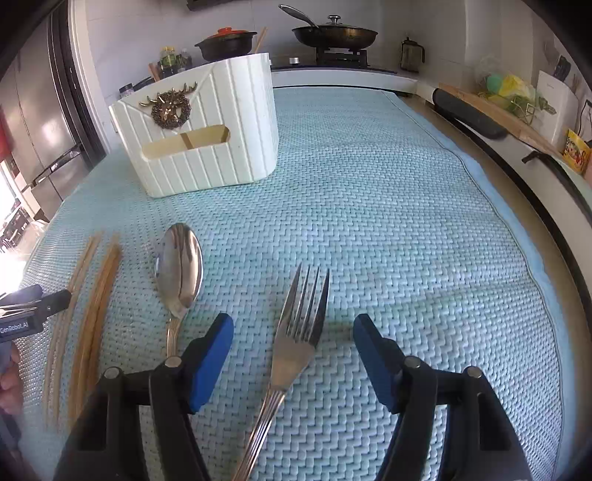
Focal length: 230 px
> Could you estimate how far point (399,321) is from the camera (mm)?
120 mm
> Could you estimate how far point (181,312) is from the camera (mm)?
132 mm
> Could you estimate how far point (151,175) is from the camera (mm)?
194 mm
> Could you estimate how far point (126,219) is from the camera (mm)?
208 mm
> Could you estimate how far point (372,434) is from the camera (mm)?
83 mm
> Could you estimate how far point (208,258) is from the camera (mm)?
161 mm
